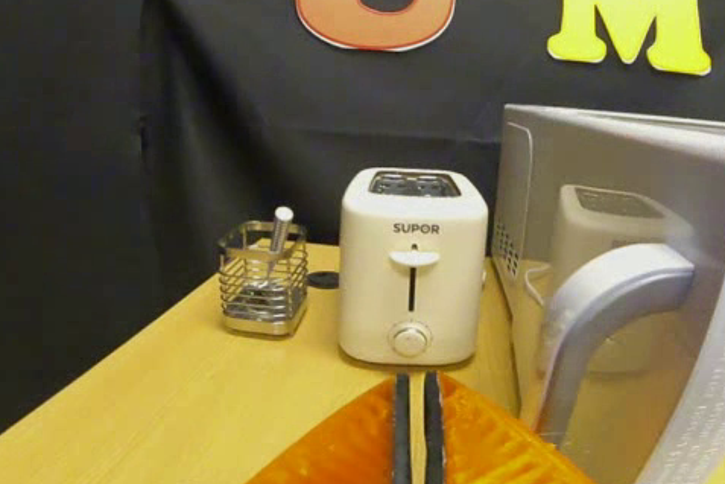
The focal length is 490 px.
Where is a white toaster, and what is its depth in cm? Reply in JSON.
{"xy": [414, 210], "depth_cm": 37.2}
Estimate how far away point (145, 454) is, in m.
0.232
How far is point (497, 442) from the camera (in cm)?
10.3
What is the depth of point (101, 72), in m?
0.614
